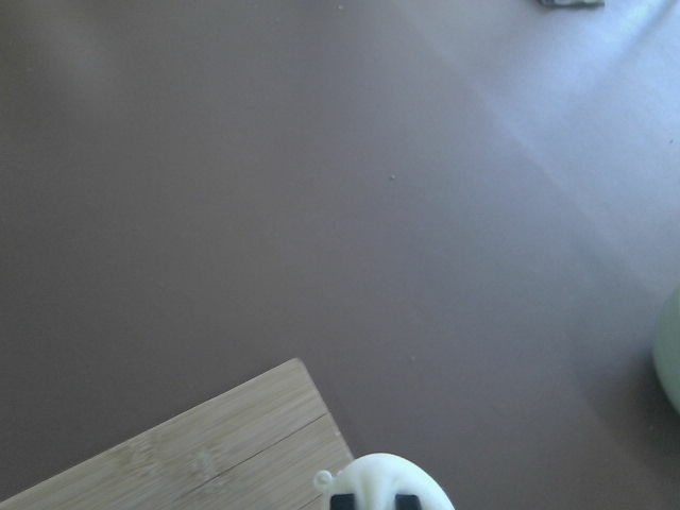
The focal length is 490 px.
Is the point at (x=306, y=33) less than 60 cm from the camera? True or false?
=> True.
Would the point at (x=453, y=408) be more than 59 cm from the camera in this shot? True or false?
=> False.
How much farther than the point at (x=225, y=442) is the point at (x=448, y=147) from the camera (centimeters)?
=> 21.4
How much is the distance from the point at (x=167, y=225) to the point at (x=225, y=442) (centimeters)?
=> 14.6
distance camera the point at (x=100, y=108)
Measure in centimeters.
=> 36.0
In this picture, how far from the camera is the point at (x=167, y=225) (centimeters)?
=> 32.2
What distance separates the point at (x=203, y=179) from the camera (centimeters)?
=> 35.3
